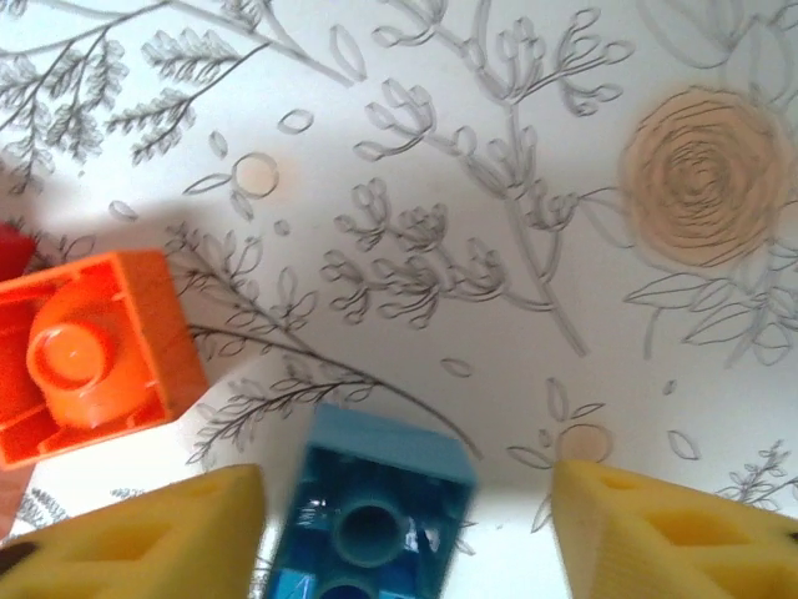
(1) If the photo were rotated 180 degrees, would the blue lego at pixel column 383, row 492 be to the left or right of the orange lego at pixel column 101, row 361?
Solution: left
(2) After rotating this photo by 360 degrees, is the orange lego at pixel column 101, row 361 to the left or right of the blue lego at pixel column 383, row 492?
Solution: left
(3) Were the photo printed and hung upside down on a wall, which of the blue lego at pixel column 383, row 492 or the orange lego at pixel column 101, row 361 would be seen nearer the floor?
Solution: the orange lego
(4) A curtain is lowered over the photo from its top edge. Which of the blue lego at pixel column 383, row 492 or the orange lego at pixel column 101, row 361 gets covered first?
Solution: the orange lego
